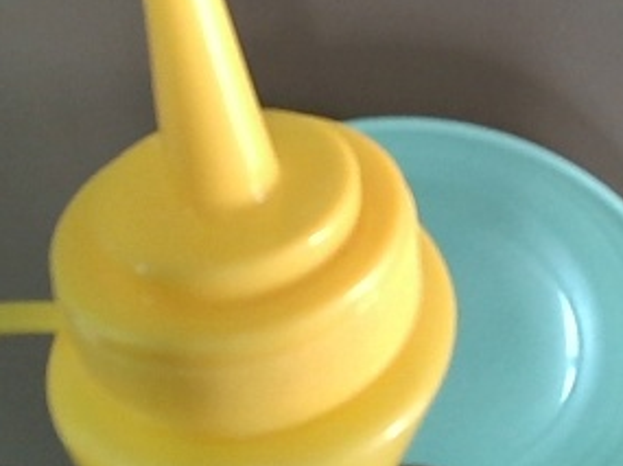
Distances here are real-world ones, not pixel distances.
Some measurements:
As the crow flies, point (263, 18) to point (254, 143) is 20.3 cm.
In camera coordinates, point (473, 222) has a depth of 28.7 cm.
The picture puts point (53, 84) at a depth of 30.7 cm.
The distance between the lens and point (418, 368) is 8.9 cm.
